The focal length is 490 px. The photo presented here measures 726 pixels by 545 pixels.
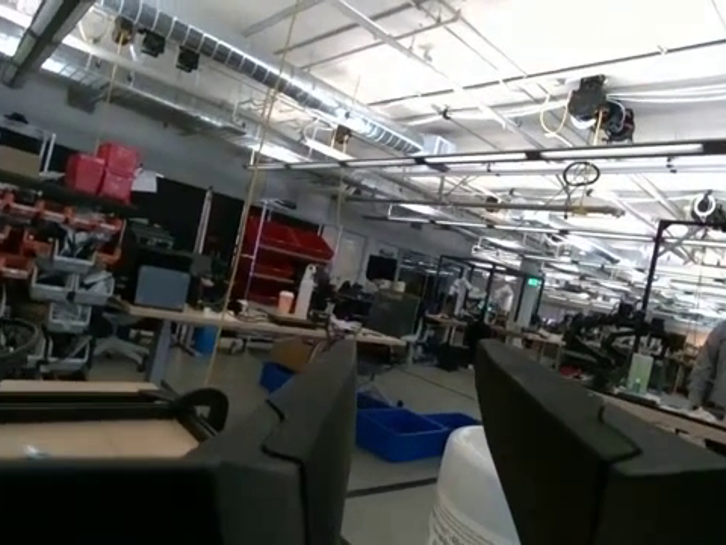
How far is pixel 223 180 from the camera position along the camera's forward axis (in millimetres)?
5136

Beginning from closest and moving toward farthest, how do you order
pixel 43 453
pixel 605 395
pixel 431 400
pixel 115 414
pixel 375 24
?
pixel 43 453 < pixel 115 414 < pixel 605 395 < pixel 375 24 < pixel 431 400

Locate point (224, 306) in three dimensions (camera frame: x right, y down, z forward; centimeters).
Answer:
(-71.7, 17.6, 253.7)

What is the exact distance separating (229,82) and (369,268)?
7.890ft

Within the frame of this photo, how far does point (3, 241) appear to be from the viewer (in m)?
1.987

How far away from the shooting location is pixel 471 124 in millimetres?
4977

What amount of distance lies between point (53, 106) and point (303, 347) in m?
3.117

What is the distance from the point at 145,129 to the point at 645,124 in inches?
180.54

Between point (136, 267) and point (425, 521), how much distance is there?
6.145ft

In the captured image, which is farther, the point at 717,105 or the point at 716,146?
the point at 717,105

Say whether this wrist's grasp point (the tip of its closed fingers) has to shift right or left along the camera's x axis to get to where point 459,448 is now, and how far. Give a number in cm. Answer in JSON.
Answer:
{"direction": "right", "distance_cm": 4.1}

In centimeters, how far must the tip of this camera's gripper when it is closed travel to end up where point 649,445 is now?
5.4

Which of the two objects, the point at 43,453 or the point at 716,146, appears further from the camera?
the point at 716,146

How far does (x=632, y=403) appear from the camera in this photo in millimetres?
2316

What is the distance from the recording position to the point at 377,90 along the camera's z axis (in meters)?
4.681

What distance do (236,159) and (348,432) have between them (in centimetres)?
543.0

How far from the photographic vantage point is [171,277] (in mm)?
2272

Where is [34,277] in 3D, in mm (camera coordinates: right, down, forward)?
(-1320, 21, 1958)

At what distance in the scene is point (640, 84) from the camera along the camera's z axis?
3757mm

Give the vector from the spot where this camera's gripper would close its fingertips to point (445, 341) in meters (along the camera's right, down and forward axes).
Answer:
(0.941, 0.777, 5.540)

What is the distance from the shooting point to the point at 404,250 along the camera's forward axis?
568.5cm

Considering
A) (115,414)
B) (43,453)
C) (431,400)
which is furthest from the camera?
(431,400)

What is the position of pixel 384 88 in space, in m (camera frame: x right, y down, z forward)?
(0.206, -1.736, 4.620)

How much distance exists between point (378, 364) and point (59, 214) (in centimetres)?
233.1

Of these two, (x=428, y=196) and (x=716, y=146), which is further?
(x=428, y=196)

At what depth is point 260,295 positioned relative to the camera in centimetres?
457.6

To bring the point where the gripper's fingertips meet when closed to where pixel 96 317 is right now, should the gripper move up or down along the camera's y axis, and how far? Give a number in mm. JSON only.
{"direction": "down", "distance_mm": 175}
